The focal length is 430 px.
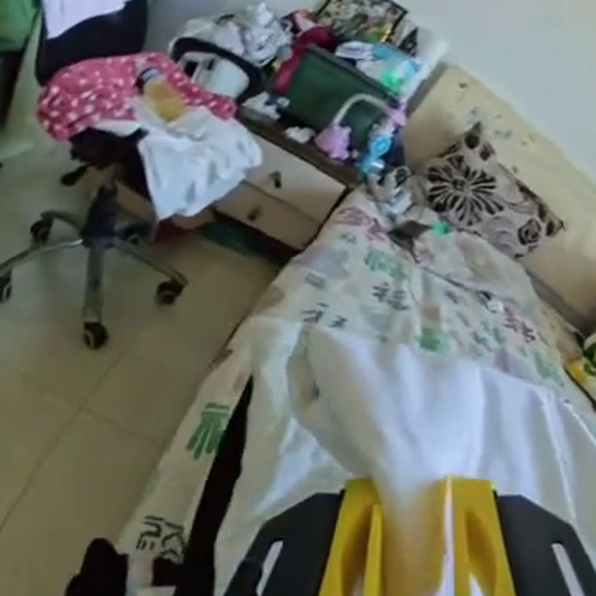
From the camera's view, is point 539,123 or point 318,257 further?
point 539,123

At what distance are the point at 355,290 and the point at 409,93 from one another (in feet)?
4.164

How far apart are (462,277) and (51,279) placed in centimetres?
138.1

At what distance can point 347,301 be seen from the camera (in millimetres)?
1044

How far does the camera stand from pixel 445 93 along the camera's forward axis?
191.8cm

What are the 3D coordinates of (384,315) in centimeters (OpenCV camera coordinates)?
(20.8, 3.8, 106.3)

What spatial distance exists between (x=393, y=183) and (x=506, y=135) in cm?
65.3

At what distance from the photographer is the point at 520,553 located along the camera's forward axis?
0.070 meters

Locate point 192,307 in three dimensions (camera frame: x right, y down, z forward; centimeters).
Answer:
(-36.6, 1.9, 156.2)

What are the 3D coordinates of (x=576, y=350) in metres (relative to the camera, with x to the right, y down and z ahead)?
(1.173, 0.155, 1.610)

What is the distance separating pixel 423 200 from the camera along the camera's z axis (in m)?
1.775

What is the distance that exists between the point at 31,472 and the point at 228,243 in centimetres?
126.9

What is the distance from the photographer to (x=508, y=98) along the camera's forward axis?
1.852 m

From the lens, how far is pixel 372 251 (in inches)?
52.61

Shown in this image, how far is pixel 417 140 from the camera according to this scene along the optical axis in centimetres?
198.9

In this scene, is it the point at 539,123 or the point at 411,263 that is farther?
the point at 539,123

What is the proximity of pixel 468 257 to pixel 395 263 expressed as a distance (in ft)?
1.458

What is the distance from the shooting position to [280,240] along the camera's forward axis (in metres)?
1.902

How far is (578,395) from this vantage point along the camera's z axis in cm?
127.7

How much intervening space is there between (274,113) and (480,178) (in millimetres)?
901
